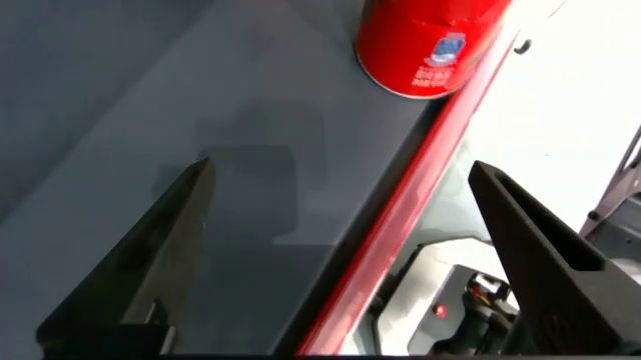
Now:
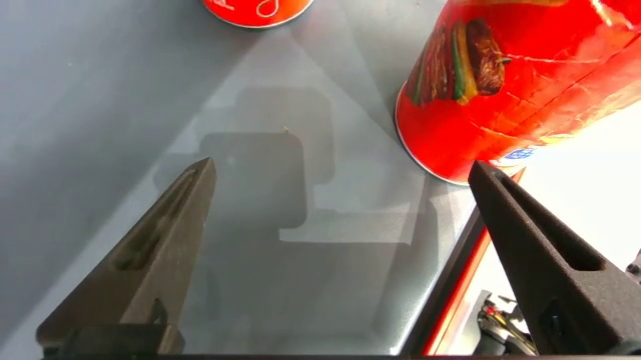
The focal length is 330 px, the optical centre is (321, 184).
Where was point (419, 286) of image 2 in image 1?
[382, 153]
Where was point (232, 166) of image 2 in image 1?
[227, 62]
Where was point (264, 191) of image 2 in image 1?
[254, 82]
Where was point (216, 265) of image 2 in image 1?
[211, 138]
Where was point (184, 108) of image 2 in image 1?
[186, 18]
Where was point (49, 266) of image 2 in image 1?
[66, 138]
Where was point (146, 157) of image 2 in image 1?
[152, 55]
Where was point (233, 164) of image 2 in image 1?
[228, 61]
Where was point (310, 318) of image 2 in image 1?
[290, 177]
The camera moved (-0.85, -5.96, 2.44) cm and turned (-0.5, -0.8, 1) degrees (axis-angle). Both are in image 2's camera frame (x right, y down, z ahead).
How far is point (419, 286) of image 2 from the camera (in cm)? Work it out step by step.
Same point in image 1: (382, 153)
Lens distortion: small
Without the rotation = (382, 153) rotated by (0.5, 0.8, -1) degrees = (386, 149)
Disparity in y = 149 - 286 = -137 px
Pixels from centre = 149 - 184 = -35 px
Depth = (focal length * move down - pixels from centre * move ahead) / disparity = (330 * (-5.96) - (-35) * 2.44) / (-137) = (-1966.8 - (-85.4)) / (-137) = -1881.4 / (-137) = 13.7 cm
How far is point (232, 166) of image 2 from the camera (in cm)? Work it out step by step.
Same point in image 1: (227, 62)
Lens distortion: small
Without the rotation = (227, 62) rotated by (0.5, 0.8, -1) degrees = (230, 61)
Disparity in y = 61 - 166 = -105 px
Pixels from centre = 61 - 184 = -123 px
Depth = (focal length * move down - pixels from centre * move ahead) / disparity = (330 * (-5.96) - (-123) * 2.44) / (-105) = (-1966.8 - (-300.12)) / (-105) = -1666.68 / (-105) = 15.9 cm
